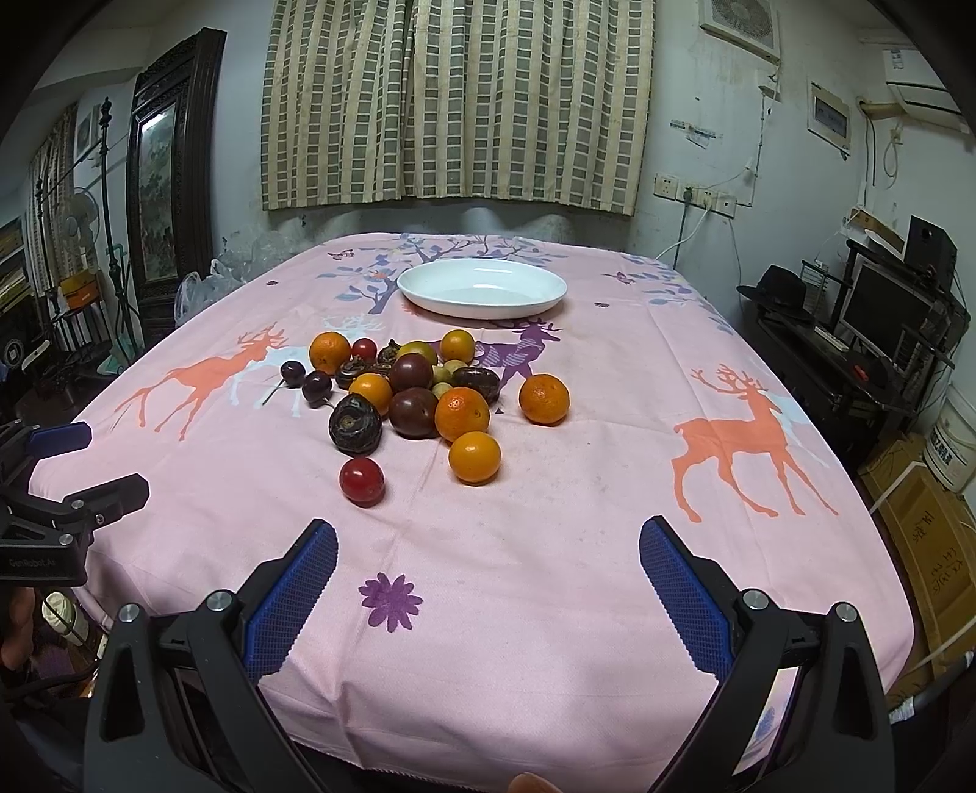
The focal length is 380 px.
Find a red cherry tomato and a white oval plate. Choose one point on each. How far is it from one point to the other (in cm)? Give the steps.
Red cherry tomato: pixel (360, 477), depth ≈ 23.3 cm
White oval plate: pixel (455, 287), depth ≈ 59.2 cm
Offset in the image plane ≈ 25.2 cm
Depth offset = 59.2 - 23.3 = 35.9 cm
Straight-line distance = √(offset in the image plane² + depth offset²) = √(25.2² + 35.9²) = 43.9 cm
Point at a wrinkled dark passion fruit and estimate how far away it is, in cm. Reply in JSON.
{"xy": [354, 422], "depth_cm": 27.5}
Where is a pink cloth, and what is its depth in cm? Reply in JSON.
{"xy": [537, 654], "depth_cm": 15.4}
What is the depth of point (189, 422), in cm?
29.3
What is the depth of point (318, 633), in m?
0.151
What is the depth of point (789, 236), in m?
1.023
